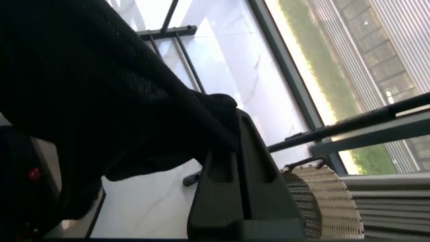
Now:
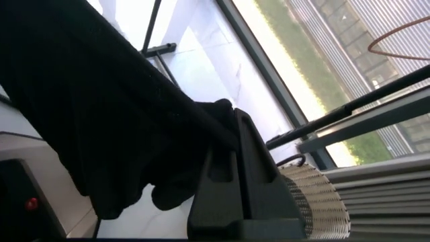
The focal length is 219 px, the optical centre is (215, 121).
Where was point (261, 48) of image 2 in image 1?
[283, 41]
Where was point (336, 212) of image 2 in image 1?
[349, 221]
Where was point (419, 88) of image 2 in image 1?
out of view
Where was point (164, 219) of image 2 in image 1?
[167, 205]
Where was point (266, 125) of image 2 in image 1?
[281, 123]
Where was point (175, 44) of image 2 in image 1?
[195, 27]
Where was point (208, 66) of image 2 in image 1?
[227, 55]
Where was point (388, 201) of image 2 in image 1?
[403, 216]
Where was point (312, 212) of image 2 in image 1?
[321, 218]
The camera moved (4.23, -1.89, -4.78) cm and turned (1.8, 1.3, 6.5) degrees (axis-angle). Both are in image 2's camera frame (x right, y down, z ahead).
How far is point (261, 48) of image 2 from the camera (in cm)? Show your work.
Same point in image 1: (283, 41)
Lens distortion: small
Corrected for the turn = (283, 41) rotated by (-1.8, -1.3, -6.5) degrees = (268, 42)
Parallax in x = 268 − 261 = 7 px, too small to triangulate
Depth by eye ≈ 153.8 cm
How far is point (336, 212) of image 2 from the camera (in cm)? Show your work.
Same point in image 1: (349, 221)
Lens distortion: small
Corrected for the turn = (349, 221) rotated by (-1.8, -1.3, -6.5) degrees = (355, 212)
Parallax in x = 355 − 336 = 19 px
Pixels from centre = 355 − 215 = 140 px
Depth = (focal length × move right − pixels from centre × move ahead) ÷ parallax = (219 × 4.23 − 140 × (-4.78)) ÷ 19 = (926.37 − (-669.2)) ÷ 19 = 1595.57 ÷ 19 = 84.0 cm
